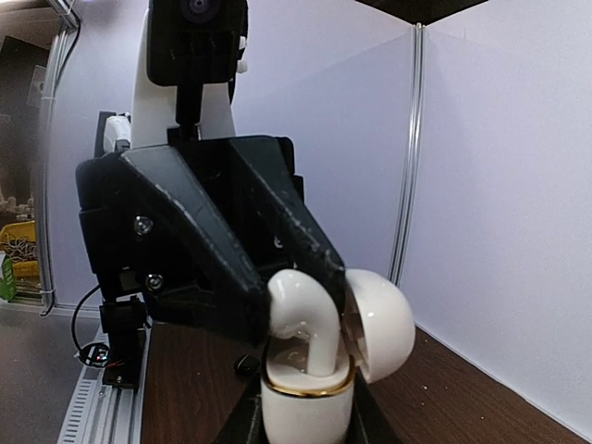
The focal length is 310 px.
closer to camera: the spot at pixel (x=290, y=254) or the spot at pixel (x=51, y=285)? The spot at pixel (x=290, y=254)
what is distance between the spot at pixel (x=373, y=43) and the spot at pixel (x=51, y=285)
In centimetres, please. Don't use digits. One hundred eleven centimetres
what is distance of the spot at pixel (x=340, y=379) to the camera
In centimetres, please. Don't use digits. Six centimetres
